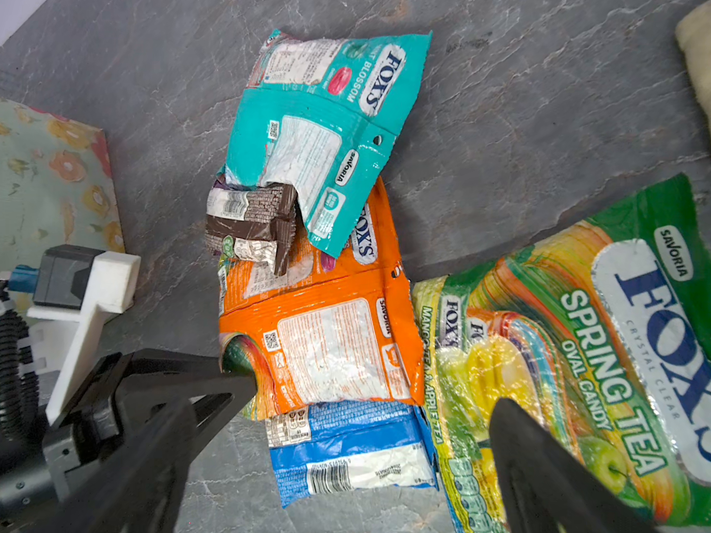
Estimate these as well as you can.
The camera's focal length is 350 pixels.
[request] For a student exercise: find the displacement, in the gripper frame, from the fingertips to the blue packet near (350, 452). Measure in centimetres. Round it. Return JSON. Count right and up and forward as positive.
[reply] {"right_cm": 1, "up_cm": -13, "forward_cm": 7}
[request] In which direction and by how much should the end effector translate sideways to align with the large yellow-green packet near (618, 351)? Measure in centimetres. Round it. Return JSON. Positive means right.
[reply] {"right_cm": 12}
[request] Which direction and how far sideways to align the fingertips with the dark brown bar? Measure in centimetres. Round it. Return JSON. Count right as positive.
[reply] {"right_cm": -5}
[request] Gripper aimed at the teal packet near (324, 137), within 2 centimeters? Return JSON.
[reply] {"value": false}
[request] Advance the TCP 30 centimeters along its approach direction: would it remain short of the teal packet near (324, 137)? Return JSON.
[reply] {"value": false}
